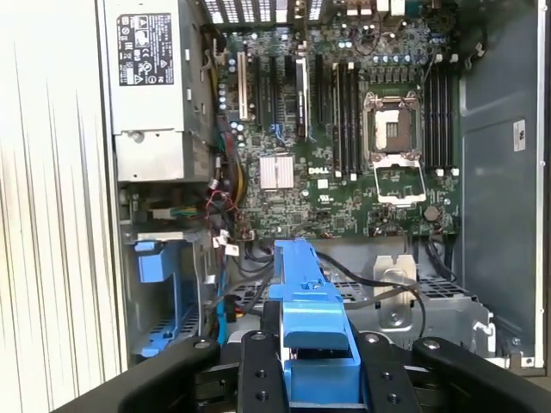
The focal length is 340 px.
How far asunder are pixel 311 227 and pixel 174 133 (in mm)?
230

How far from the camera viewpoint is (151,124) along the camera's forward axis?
0.313 metres

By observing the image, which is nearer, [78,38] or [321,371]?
[321,371]

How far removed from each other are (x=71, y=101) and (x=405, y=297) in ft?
1.691

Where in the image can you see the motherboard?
(344, 129)

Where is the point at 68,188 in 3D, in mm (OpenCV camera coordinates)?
(-301, -34, 492)

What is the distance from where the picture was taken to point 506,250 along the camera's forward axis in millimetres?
369

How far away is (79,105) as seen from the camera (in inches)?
19.07

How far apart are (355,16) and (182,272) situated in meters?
0.391

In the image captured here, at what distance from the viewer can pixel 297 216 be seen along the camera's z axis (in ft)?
1.535

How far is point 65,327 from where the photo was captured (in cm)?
50.1

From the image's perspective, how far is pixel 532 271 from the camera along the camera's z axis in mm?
329

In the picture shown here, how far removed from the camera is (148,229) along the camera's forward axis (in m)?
0.350

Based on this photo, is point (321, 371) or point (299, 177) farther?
point (299, 177)

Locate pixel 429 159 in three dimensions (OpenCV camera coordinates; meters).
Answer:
(0.209, -0.070, 0.460)

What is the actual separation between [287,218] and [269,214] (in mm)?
24

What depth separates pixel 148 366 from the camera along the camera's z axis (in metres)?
0.093

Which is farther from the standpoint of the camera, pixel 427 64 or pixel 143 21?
pixel 427 64
